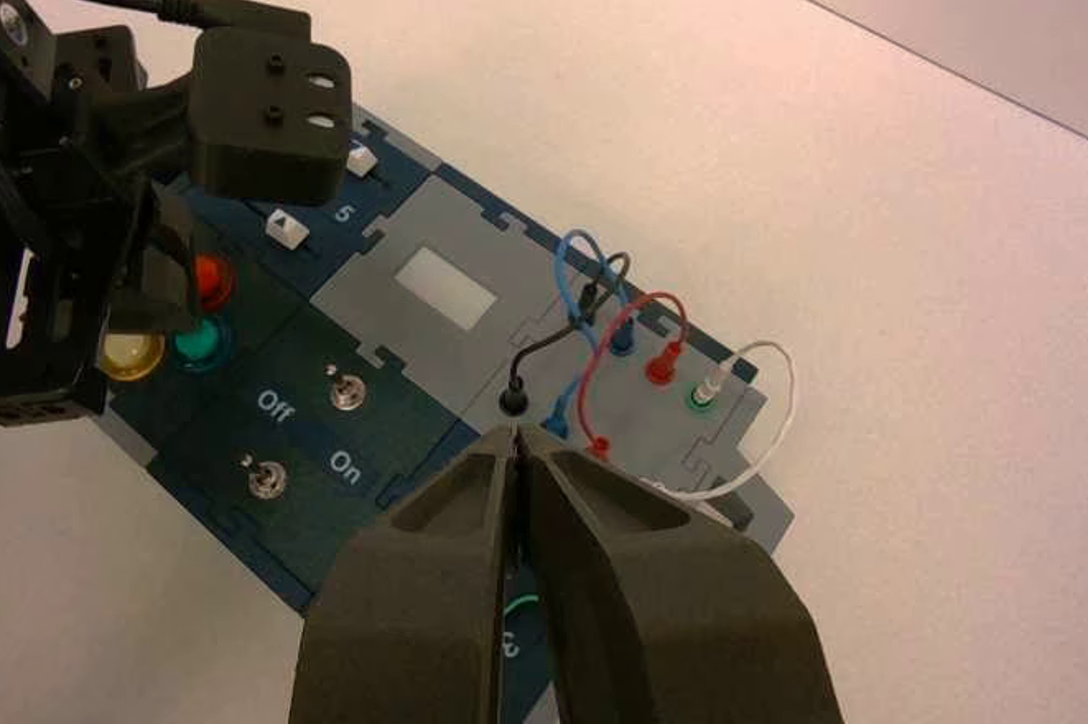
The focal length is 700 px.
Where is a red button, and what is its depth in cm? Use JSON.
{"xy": [221, 283], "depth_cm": 35.1}
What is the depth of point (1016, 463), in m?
0.398
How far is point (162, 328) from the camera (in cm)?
29.1
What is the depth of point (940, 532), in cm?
38.3
